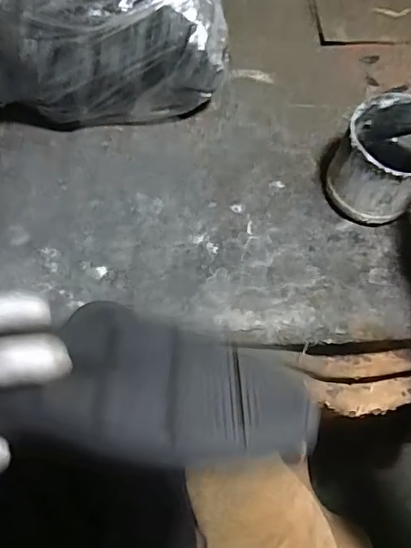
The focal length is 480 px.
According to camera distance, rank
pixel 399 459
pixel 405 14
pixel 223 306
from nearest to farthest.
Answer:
pixel 223 306 < pixel 405 14 < pixel 399 459

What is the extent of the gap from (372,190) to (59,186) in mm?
319

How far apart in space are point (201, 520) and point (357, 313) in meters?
0.247

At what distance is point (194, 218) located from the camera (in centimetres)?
51.3

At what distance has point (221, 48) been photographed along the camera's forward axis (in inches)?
19.40

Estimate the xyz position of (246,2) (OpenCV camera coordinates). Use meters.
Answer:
(0.050, -0.331, 0.641)

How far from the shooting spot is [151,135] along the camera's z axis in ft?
1.836

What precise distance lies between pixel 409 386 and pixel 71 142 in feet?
1.475

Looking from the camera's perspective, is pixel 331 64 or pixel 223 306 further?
pixel 331 64

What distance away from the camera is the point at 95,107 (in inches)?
19.49

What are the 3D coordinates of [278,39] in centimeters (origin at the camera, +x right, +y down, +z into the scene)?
(8.7, -27.7, 61.7)

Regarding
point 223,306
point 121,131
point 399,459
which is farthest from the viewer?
point 399,459

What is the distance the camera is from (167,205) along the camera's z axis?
20.41 inches

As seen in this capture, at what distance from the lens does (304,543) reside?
0.417 m

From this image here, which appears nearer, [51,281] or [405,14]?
[51,281]

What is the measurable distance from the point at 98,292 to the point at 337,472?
2.080 ft

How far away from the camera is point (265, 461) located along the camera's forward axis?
445mm

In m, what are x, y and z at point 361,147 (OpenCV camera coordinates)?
(0.137, -0.108, 0.440)

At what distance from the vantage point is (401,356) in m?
0.487

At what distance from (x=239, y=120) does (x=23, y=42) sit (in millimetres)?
229

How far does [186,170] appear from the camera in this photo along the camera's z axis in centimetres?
53.7

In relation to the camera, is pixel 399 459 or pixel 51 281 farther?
pixel 399 459

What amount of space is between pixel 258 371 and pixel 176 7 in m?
0.344
